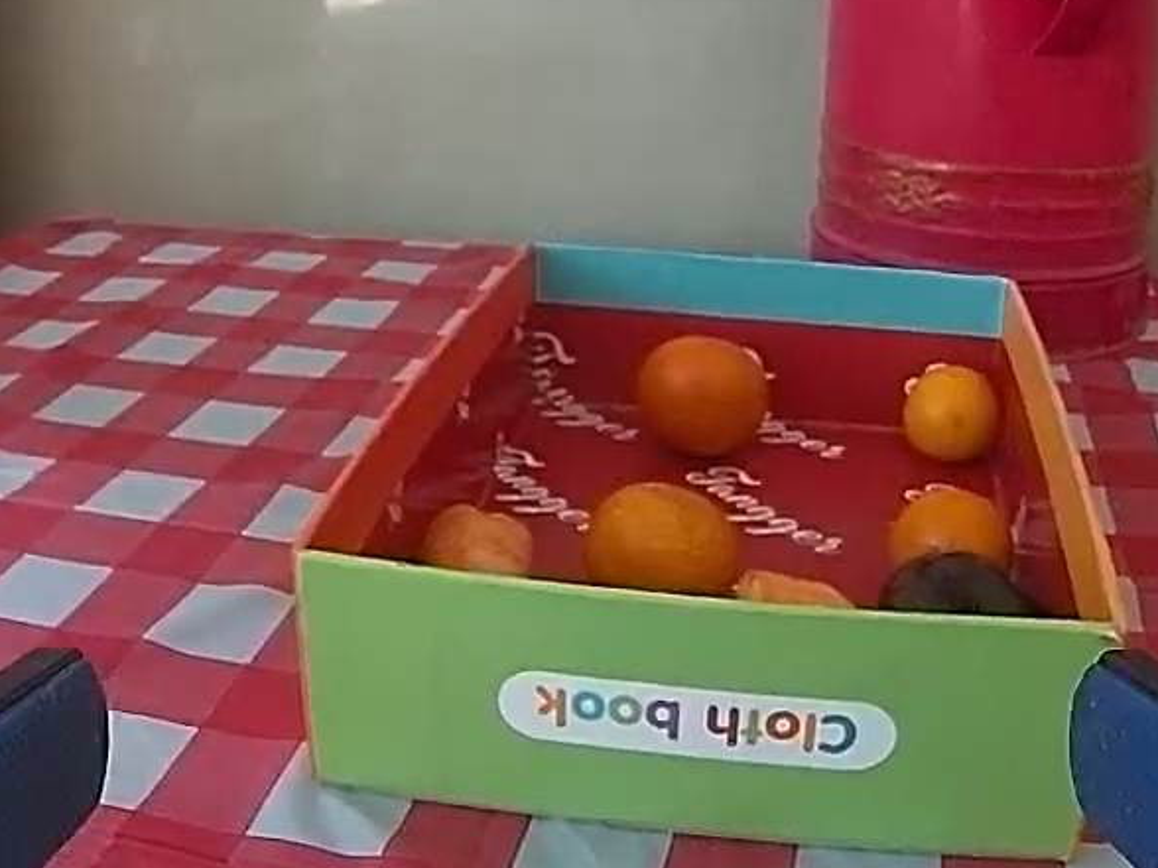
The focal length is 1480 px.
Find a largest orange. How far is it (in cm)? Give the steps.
Position in the image: (706, 394)
Opposite edges: (634, 378), (767, 415)
Size in pixels = √((767 - 634)² + (415 - 378)²) = 138 px
True size ≈ 4.4 cm
Distance = focal length · true size / size in pixels = 1480 · 4.4 / 138 = 47.2 cm
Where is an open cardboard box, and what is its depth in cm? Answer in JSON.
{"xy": [696, 729], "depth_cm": 28.1}
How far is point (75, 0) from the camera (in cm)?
76.7
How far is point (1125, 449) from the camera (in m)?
0.489
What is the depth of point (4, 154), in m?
0.799
